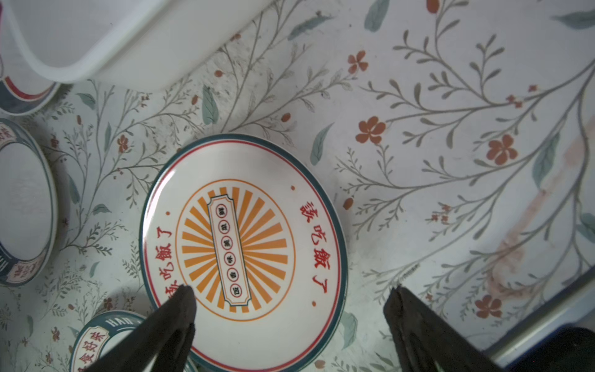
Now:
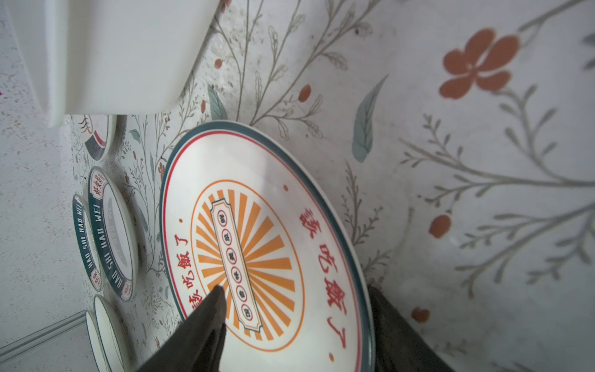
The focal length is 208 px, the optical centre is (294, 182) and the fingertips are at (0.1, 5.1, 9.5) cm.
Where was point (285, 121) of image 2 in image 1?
[269, 131]
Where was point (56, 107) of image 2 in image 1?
[90, 68]
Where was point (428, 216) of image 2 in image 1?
[343, 198]
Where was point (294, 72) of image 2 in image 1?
[280, 102]
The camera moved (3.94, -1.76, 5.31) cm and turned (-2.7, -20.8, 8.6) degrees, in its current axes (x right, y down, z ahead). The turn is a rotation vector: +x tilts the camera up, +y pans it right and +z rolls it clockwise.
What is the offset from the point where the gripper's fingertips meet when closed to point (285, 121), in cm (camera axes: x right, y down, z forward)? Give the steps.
In image 1: (269, 131)
Lens distortion: small
Corrected for the turn = (269, 131) rotated by (2.7, 20.8, -8.6) degrees = (337, 118)
Disparity in x = 337 - 285 = 52 px
Pixels from centre = 337 - 294 = 43 px
Depth = (focal length × move right - pixels from centre × move ahead) / disparity = (208 × 3.94 - 43 × 5.31) / 52 = (819.52 - 228.33) / 52 = 591.19 / 52 = 11.4 cm
Right of the camera ≈ -0.5 cm
Down from the camera ≈ -3.1 cm
From the fingertips = (right, down, depth) - fingertips = (-0.5, -3.1, 11.4) - (0.1, 5.1, 9.5) = (-0.6, -8.2, 1.9) cm
Is that point where the fingertips would close? no
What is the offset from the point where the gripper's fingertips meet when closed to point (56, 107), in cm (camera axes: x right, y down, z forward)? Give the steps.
In image 1: (90, 68)
Lens distortion: small
Corrected for the turn = (90, 68) rotated by (2.7, 20.8, -8.6) degrees = (189, 104)
Disparity in x = 189 - 56 = 133 px
Pixels from centre = 189 - 294 = -105 px
Depth = (focal length × move right - pixels from centre × move ahead) / disparity = (208 × 3.94 - (-105) × 5.31) / 133 = (819.52 - (-557.55)) / 133 = 1377.07 / 133 = 10.4 cm
Right of the camera ≈ -12.0 cm
Down from the camera ≈ -3.5 cm
From the fingertips = (right, down, depth) - fingertips = (-12.0, -3.5, 10.4) - (0.1, 5.1, 9.5) = (-12.1, -8.6, 0.9) cm
Is that point where the fingertips would close? no
